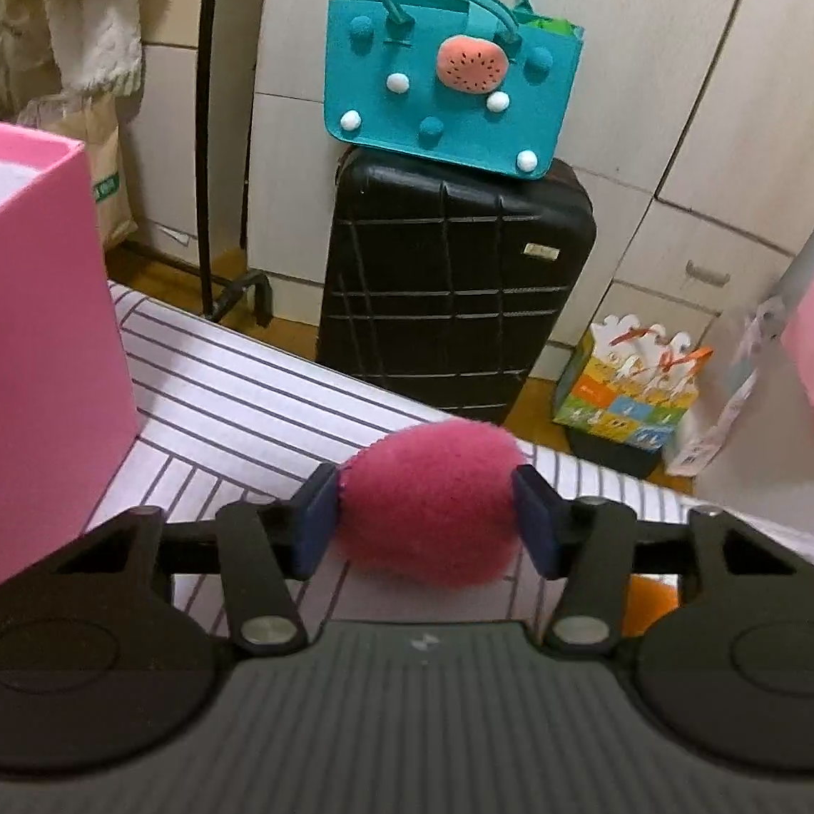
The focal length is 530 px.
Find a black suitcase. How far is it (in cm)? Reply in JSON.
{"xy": [452, 270], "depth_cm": 68.7}
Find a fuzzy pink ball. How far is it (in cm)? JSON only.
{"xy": [424, 499], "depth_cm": 13.1}
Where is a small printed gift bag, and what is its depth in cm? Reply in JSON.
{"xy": [627, 386], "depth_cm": 92.3}
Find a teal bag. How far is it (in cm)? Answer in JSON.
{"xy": [433, 70], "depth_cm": 54.7}
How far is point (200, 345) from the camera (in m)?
0.20
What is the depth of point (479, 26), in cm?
49.9
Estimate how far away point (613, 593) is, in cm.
6.7
